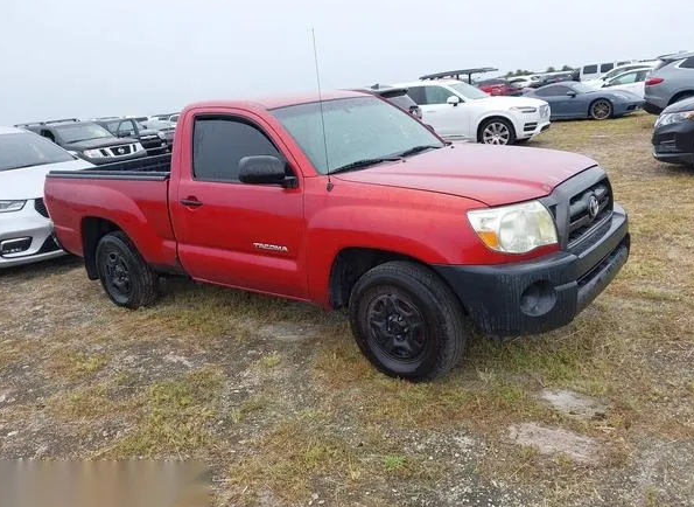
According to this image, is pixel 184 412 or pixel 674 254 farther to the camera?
pixel 674 254

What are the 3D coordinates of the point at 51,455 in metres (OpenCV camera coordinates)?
(-1.60, 1.09, 3.32)

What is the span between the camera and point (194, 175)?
4.40 m

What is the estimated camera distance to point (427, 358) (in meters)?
3.44

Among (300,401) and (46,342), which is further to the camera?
(46,342)

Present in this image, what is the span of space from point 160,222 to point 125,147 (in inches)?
316

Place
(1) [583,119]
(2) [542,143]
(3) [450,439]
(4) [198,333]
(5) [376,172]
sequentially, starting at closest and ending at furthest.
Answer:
(3) [450,439]
(5) [376,172]
(4) [198,333]
(2) [542,143]
(1) [583,119]

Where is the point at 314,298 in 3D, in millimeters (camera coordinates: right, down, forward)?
(-208, 286, 3898)

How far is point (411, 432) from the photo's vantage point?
3158 millimetres

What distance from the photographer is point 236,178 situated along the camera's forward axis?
4.17 m

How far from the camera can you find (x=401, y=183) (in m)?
3.43

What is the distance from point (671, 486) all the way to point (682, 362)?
115 centimetres

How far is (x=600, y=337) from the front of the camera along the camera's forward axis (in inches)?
155

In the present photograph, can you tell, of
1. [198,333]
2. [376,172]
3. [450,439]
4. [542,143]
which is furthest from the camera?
[542,143]

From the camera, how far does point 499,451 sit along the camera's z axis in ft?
9.70

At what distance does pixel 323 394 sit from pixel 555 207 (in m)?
1.69

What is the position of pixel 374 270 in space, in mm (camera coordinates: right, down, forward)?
(160, 96, 3498)

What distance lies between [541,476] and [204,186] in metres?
2.83

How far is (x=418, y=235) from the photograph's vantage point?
10.7ft

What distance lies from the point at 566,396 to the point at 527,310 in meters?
0.60

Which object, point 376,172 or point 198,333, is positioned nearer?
point 376,172

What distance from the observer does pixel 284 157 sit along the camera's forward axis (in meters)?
3.90

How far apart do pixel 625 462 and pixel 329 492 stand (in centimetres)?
135
